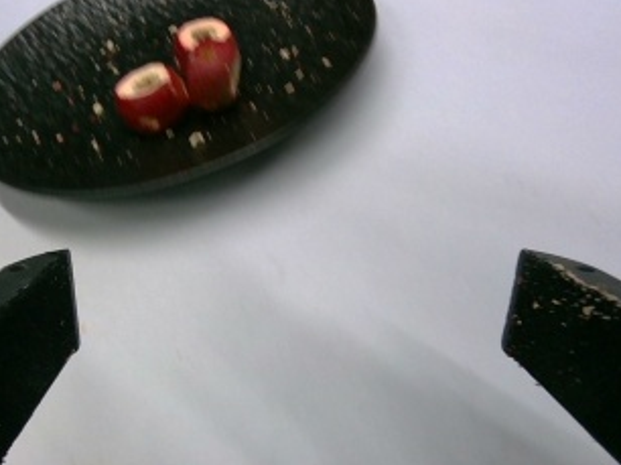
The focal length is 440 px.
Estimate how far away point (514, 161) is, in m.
0.16
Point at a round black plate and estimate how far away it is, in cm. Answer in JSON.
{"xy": [51, 143], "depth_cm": 19.8}
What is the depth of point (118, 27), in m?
0.26
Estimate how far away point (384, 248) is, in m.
0.15
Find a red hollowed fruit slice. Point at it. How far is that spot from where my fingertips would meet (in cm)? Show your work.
Where the fingertips would meet: at (283, 248), depth: about 11.2 cm
Red hollowed fruit slice: at (153, 98), depth: about 18.1 cm
Ahead = object depth - fingertip depth = 18.1 - 11.2 = 6.9 cm
Right of the fingertips: about -4.8 cm
Down from the fingertips: about -5.8 cm
Total distance = sqrt(ahead^2 + right^2 + down^2) = sqrt(6.9^2 + (-4.8)^2 + (-5.8)^2) = 10.2 cm
